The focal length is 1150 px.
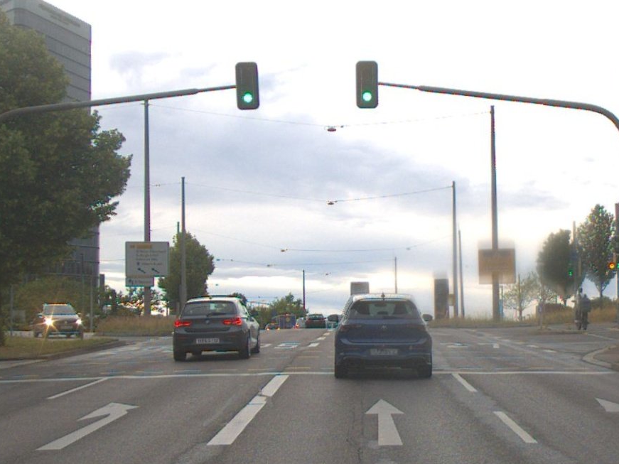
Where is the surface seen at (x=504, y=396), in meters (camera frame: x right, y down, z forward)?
(2.85, 2.29, 16.56)

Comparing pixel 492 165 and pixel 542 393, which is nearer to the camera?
pixel 542 393

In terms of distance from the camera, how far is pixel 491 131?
62.9 meters

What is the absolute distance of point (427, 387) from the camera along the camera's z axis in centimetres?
1865

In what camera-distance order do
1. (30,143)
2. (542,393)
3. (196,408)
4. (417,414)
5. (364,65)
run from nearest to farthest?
(417,414)
(196,408)
(542,393)
(364,65)
(30,143)

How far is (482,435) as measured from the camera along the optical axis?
12.0 metres

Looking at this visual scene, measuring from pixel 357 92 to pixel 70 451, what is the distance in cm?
1692

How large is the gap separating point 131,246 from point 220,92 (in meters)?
35.7

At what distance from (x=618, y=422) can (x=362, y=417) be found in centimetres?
309

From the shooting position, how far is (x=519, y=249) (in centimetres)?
6176

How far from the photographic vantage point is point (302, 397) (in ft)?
55.2

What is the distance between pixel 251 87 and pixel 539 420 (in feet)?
51.1

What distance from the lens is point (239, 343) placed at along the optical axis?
26.0m

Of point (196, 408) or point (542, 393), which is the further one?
point (542, 393)

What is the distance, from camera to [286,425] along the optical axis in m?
13.3

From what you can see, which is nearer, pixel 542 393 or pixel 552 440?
pixel 552 440

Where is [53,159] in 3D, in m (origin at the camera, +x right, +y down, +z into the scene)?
(-7.51, -2.01, 34.62)

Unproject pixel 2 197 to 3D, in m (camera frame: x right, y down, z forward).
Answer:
(-8.74, -0.92, 33.63)

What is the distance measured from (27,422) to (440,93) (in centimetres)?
1549

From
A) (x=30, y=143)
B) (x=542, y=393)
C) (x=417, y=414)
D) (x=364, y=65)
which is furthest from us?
(x=30, y=143)

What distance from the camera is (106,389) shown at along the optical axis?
1947 centimetres

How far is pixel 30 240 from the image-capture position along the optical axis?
34.8 meters

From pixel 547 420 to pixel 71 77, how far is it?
2596cm
